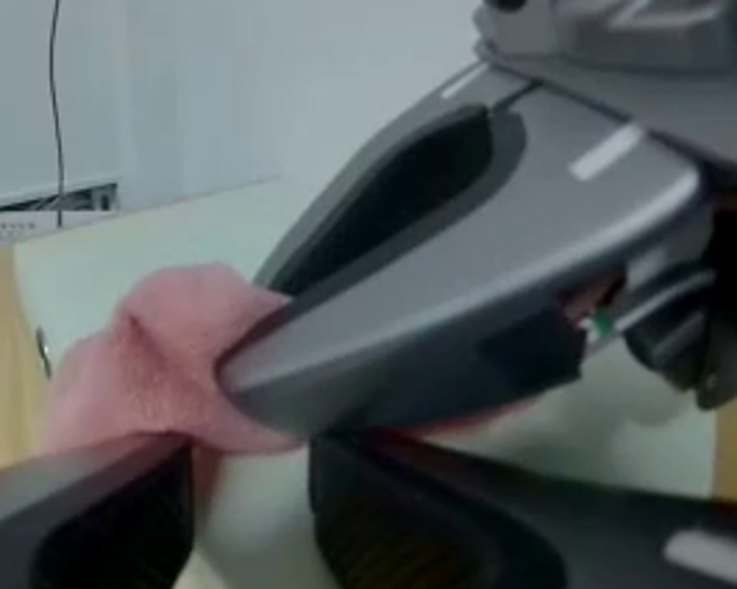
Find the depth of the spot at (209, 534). About 0.096m.
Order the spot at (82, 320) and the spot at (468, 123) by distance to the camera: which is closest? The spot at (468, 123).
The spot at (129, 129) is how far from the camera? About 0.636m.
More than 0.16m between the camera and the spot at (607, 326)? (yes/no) No.
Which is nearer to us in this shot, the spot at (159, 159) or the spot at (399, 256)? The spot at (399, 256).
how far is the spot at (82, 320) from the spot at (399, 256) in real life About 0.138m.
